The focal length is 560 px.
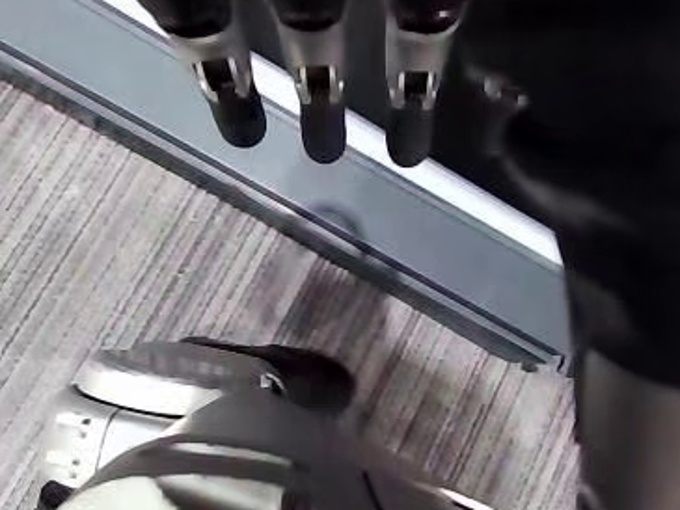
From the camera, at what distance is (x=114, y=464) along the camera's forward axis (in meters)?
0.16

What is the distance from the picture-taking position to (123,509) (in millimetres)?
129

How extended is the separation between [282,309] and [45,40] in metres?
0.30

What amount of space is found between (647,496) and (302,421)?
0.12m

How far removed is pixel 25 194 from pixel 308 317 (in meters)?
0.30

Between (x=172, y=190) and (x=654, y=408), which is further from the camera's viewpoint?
(x=172, y=190)

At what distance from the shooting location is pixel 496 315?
464mm

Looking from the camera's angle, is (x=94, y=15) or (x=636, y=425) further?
(x=94, y=15)

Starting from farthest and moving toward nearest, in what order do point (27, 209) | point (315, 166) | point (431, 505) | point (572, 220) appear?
1. point (27, 209)
2. point (315, 166)
3. point (431, 505)
4. point (572, 220)

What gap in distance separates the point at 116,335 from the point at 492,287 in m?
0.37

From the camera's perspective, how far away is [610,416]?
0.08m

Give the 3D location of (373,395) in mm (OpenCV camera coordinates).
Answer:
(36, 147, 581)

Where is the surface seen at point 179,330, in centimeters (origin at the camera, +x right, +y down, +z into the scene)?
(-15.8, 7.6, 57.6)

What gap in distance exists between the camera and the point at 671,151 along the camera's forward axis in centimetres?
5.6

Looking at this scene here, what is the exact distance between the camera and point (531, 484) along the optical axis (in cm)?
58.3

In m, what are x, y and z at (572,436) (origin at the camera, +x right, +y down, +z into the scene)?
(0.259, 0.201, 0.597)

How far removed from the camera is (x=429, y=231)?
18.42 inches

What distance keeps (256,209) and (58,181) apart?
22.1 centimetres

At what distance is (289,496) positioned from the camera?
118 mm

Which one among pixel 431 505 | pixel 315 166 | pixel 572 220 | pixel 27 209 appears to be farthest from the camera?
pixel 27 209

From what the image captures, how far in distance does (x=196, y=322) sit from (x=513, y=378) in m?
0.34

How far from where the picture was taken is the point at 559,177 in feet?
0.21

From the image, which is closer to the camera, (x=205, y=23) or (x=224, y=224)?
(x=205, y=23)
